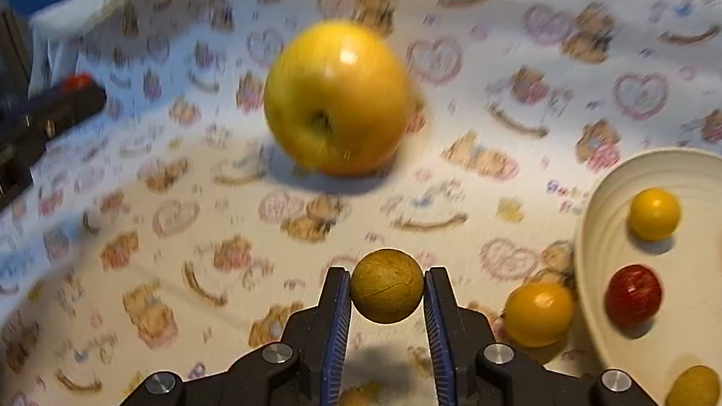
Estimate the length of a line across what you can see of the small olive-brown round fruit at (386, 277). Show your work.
True span ≈ 2.3 cm
Endpoints: (383, 324), (389, 248)
Span in pixels = √((389 − 383)² + (324 − 248)²) = 76 px
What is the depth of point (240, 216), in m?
0.221
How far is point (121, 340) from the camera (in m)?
0.155
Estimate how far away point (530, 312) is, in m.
0.136
